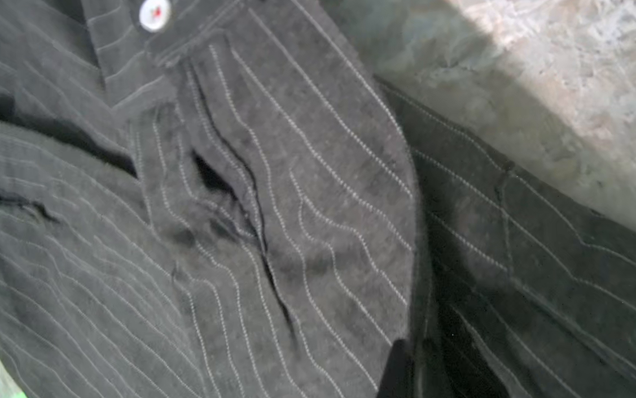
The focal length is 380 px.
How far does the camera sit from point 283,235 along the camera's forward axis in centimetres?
13.1

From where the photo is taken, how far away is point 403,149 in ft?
0.33

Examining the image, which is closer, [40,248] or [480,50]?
[480,50]

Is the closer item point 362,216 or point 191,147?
point 362,216

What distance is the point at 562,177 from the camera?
0.10 m

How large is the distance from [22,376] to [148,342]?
117 millimetres

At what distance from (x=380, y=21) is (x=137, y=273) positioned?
0.516 feet

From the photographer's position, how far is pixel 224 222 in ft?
0.47

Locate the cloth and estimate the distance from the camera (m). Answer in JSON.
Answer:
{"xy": [617, 337], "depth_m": 0.088}

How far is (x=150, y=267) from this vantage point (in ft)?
0.65

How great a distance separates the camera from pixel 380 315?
0.371 ft

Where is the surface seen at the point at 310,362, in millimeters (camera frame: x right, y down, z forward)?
(-1, 48, 133)

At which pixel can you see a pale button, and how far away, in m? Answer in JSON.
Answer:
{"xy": [154, 12], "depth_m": 0.141}

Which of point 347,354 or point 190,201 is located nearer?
point 347,354

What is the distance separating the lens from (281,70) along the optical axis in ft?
0.39

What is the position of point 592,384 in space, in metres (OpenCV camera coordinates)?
(0.069, 0.044, 0.089)

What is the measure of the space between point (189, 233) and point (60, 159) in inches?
4.11

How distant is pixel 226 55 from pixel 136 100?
46 mm

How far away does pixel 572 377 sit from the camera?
3.59 inches
